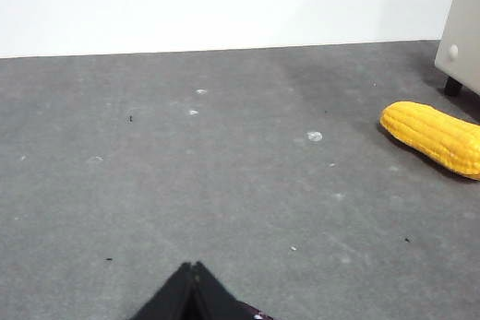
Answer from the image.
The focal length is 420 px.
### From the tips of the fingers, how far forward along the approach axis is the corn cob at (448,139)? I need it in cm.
25.8 cm forward.

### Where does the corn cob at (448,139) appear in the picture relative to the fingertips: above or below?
The corn cob at (448,139) appears above the fingertips in the picture.

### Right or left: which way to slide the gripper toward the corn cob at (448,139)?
I'm going with right.

